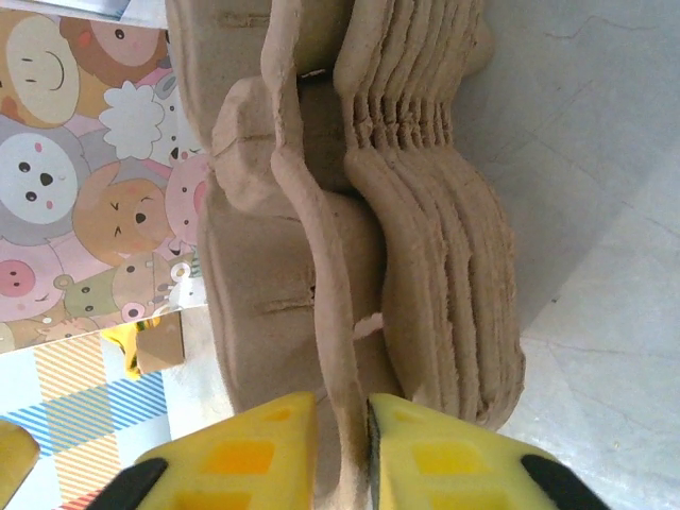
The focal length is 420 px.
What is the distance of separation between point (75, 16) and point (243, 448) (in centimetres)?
25.8

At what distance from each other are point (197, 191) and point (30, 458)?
0.595 ft

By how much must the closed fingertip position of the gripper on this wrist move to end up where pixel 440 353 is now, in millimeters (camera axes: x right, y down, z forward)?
(25, -10, 13)

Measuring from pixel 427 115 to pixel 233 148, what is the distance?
0.188 ft

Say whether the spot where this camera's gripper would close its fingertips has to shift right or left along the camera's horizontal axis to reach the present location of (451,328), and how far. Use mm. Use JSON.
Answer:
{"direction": "right", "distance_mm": 29}

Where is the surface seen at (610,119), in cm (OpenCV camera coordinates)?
(8.6, -4.3, 12.9)

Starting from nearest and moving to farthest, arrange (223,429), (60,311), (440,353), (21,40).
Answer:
(223,429) → (440,353) → (21,40) → (60,311)

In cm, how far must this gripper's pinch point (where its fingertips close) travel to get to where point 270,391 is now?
7.0

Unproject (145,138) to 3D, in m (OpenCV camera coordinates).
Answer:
(-0.120, -0.074, 0.262)

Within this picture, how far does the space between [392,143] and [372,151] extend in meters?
0.010

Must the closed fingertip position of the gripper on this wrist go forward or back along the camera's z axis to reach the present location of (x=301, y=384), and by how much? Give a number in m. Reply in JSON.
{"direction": "forward", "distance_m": 0.065}

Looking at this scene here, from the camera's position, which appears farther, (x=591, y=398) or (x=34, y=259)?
(x=34, y=259)

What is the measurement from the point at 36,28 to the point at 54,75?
0.023m

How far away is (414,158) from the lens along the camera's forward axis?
0.379 feet

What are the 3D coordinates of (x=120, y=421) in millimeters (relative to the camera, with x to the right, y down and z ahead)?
(-362, 278, 699)

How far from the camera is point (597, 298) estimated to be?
0.457 feet

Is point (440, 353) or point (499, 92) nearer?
point (440, 353)

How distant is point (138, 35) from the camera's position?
0.243 meters

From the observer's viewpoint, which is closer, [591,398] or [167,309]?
[591,398]

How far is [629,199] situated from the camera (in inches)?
5.03

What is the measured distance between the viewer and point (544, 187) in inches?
5.82

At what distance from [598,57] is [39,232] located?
28.6 centimetres

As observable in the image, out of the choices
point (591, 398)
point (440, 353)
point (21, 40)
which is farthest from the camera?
point (21, 40)

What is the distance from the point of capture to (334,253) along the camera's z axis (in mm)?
84

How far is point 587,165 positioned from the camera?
136 mm

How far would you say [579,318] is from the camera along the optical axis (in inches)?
5.71

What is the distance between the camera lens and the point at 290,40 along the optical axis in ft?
0.290
